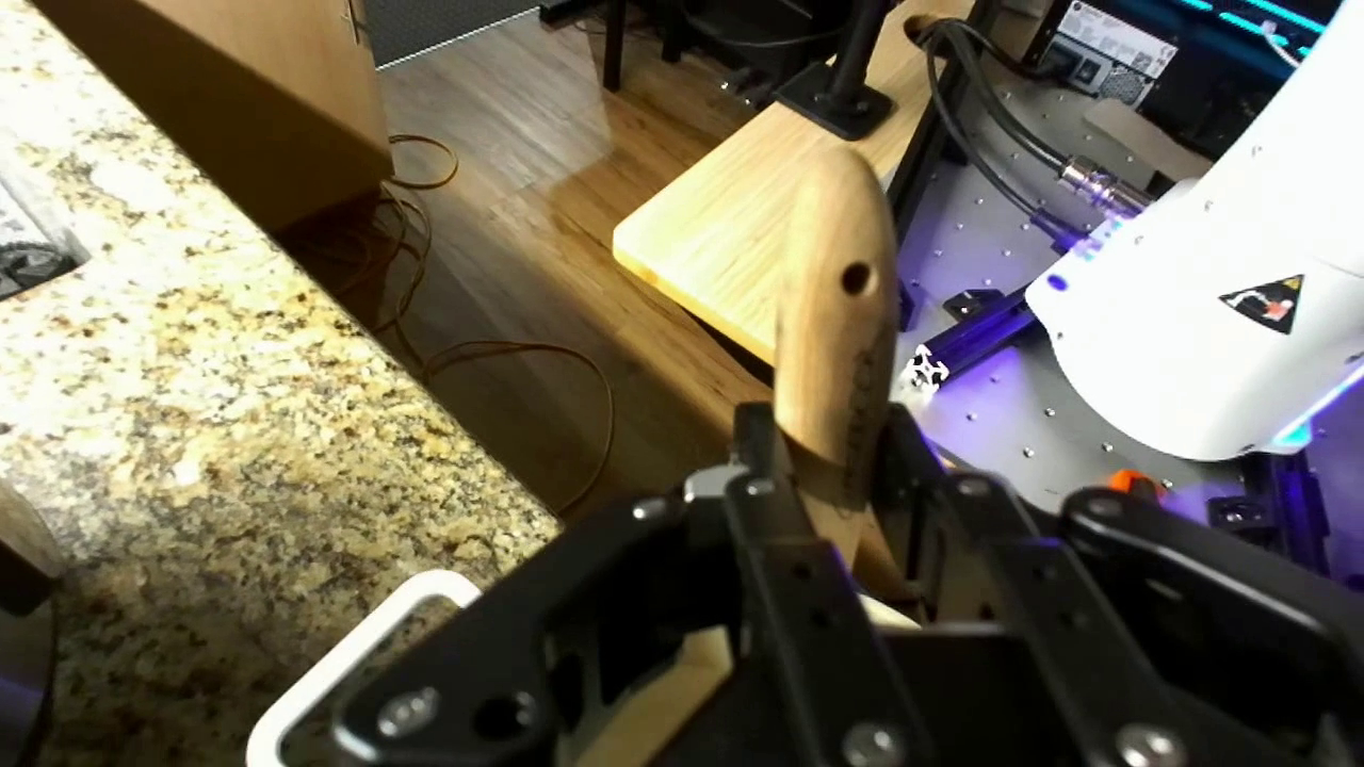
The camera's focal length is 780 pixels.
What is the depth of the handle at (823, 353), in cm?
14.1
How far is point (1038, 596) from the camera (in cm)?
9.3
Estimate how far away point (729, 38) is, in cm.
207.4
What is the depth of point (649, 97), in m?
2.099
